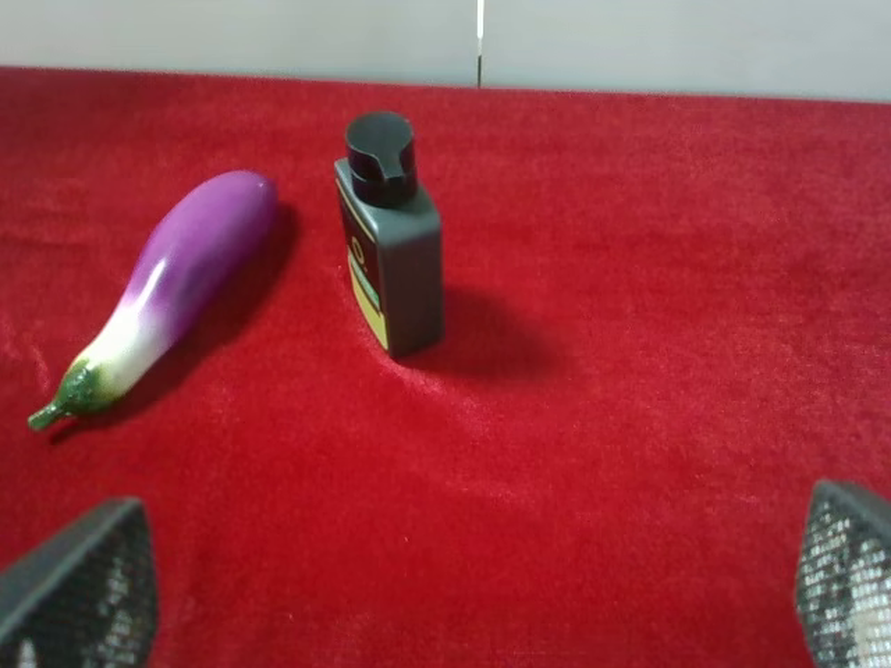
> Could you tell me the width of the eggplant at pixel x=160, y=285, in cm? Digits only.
3.9
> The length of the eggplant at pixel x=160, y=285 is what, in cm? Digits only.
17.8
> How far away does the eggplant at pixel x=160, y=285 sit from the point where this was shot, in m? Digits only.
0.443
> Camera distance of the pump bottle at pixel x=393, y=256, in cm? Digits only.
38.6
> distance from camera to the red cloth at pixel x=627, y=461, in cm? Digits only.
41.5
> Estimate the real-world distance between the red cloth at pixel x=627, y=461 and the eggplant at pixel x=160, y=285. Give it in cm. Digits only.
25.6
